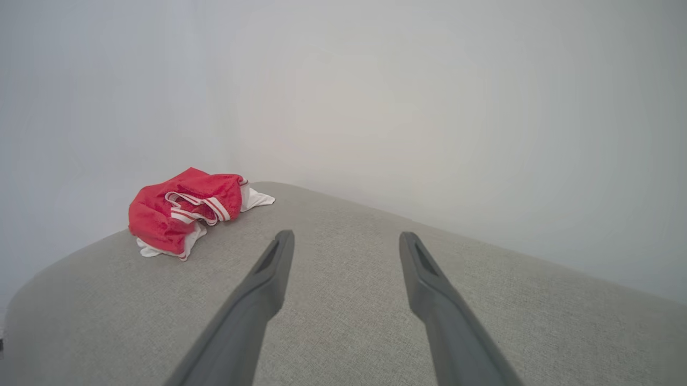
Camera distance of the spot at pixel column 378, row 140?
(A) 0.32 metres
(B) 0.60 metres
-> B
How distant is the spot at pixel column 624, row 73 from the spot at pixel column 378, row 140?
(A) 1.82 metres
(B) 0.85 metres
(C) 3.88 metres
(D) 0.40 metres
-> D
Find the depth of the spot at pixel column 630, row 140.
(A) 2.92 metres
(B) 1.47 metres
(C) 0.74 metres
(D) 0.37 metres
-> D
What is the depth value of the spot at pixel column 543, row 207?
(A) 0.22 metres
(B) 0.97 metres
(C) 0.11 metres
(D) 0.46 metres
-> D
